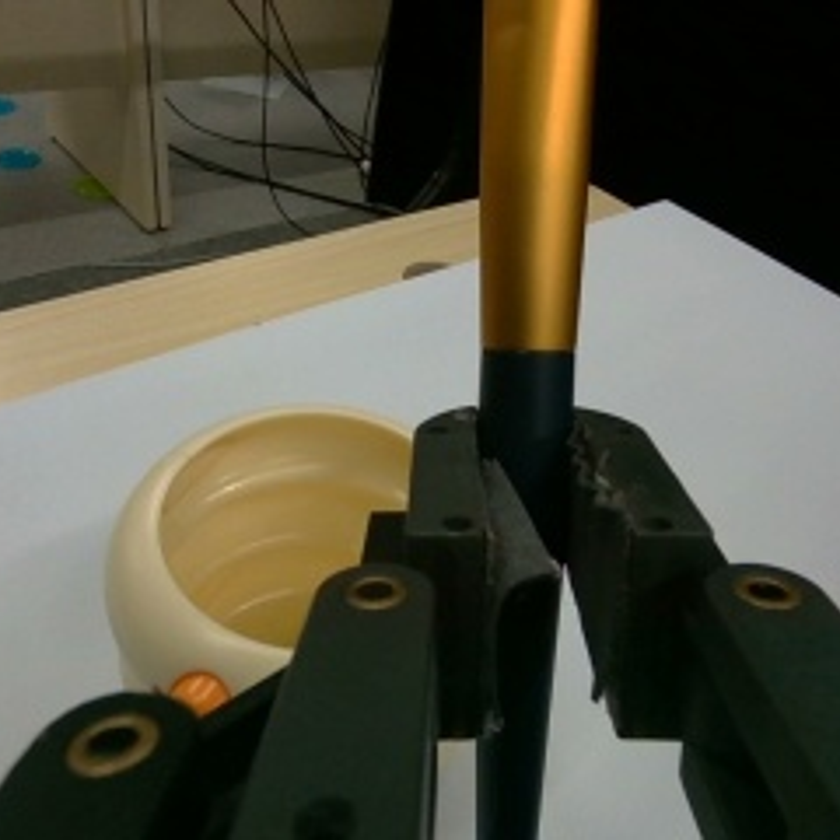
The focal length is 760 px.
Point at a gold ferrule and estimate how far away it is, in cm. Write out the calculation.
Position in the image: (519, 197)
Edges: (480, 173), (585, 176)
Size in the image = sqrt((585 - 480)**2 + (176 - 173)**2) = 105 px
Actual size ~ 1.2 cm
Depth = focal length * actual size / size in the image = 760 * 1.2 / 105 = 8.7 cm
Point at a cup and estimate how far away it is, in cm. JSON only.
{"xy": [243, 523], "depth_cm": 23.8}
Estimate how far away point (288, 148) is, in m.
2.185
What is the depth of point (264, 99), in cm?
233.5
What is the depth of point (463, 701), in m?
0.076
